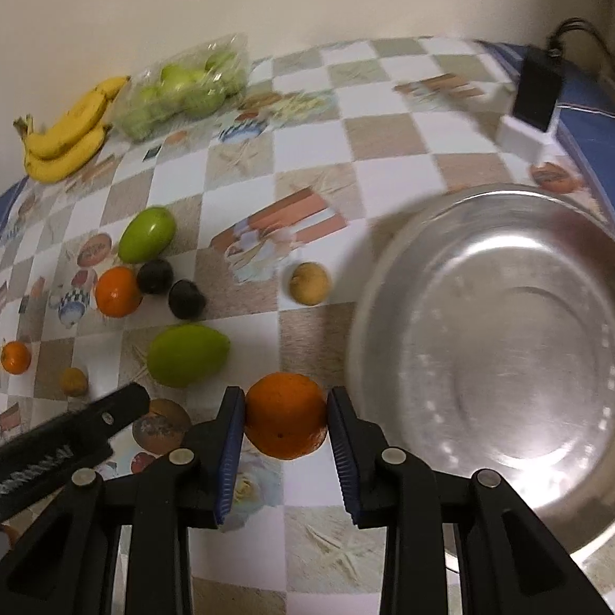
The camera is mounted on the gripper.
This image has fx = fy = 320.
To bring the orange near 285,406 into the middle of the view after focusing on the green mango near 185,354, should I tell the operator to pan left or right? right
Would the orange near 285,406 take up more of the picture if it were relocated to the green mango's position? no
If a photographer sorted just the orange near 285,406 and the green mango into near and far layers, would the orange near 285,406 go in the foreground or the background? the foreground
Would it be false to say the green mango is to the right of the orange near 285,406 from the camera's view? yes
